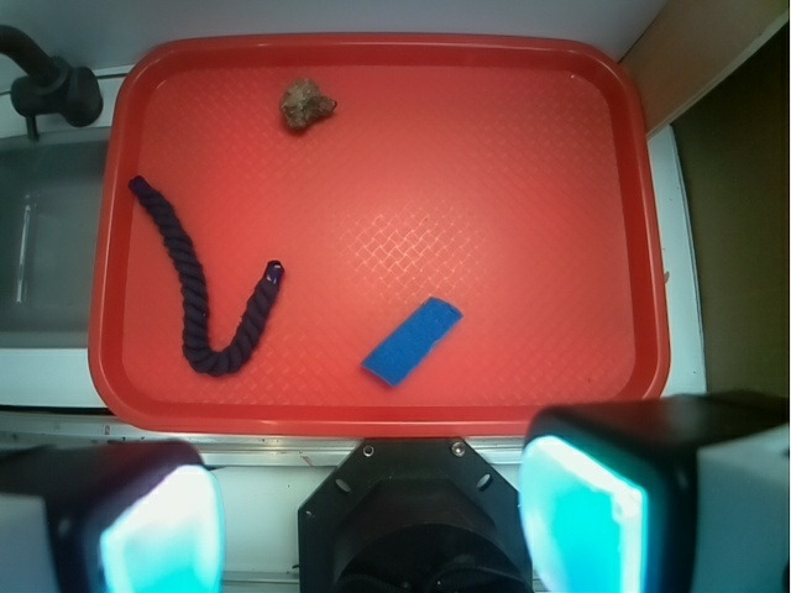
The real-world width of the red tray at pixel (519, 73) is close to 39.9 centimetres.
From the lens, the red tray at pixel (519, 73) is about 30.9 centimetres away.
